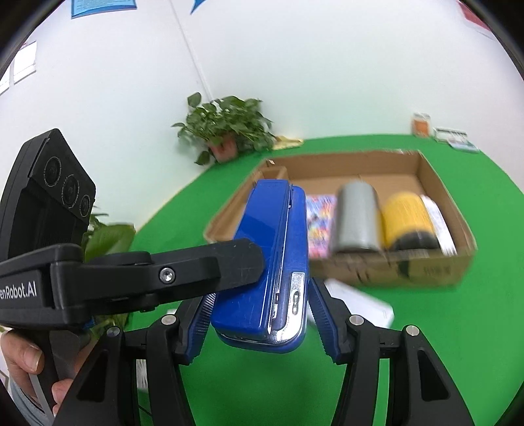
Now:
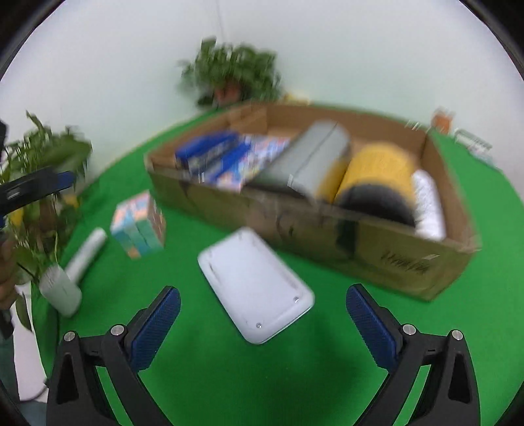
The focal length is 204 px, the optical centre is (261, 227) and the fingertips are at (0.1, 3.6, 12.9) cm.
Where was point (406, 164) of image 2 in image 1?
[419, 200]
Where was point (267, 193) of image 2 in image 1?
[351, 255]
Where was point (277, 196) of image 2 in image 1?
[358, 256]
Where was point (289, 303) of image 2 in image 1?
[382, 320]
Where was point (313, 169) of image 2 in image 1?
[368, 227]
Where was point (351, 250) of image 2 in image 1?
[406, 275]
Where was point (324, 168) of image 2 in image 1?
[373, 223]
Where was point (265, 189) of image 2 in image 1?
[346, 252]
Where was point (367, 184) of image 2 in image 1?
[407, 232]
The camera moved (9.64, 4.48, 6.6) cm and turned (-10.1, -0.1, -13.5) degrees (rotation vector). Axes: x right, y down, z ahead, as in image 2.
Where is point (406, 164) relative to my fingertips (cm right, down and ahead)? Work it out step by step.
Match in image 1: (419, 200)
Lens distortion: too large to triangulate
Depth: about 15.0 cm
Right of the camera: about 13.7 cm
Down from the camera: about -6.0 cm
From the fingertips = (right, down, depth) - fingertips = (13.7, -6.0, 15.0) - (0.1, 3.6, 12.9) = (13.6, -9.6, 2.1) cm
Between the fingers? no
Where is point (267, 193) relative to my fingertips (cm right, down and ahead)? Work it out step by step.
Match in image 1: (351, 255)
Lens distortion: too large to triangulate
Depth: about 17.6 cm
Right of the camera = (x - centre x) * depth / focal length = (267 - 261) * 17.6 / 204 = 0.5 cm
Down from the camera = (y - centre y) * depth / focal length = (193 - 227) * 17.6 / 204 = -2.9 cm
From the fingertips = (right, down, depth) - fingertips = (0.5, -2.9, 17.6) - (0.1, 3.6, 12.9) = (0.4, -6.5, 4.7) cm
Between the fingers? no
